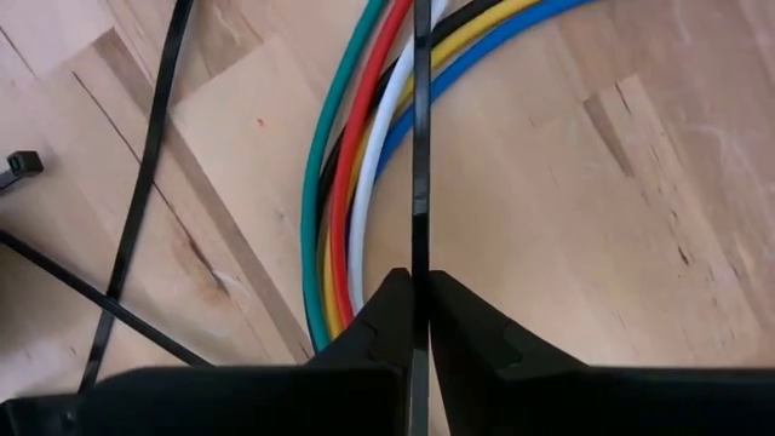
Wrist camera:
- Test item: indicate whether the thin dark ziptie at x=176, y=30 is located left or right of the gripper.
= left
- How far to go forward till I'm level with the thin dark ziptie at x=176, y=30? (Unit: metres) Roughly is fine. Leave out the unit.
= 0.04
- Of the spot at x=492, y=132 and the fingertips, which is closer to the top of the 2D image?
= the spot at x=492, y=132
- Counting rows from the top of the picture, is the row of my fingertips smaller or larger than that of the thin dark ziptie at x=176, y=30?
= larger
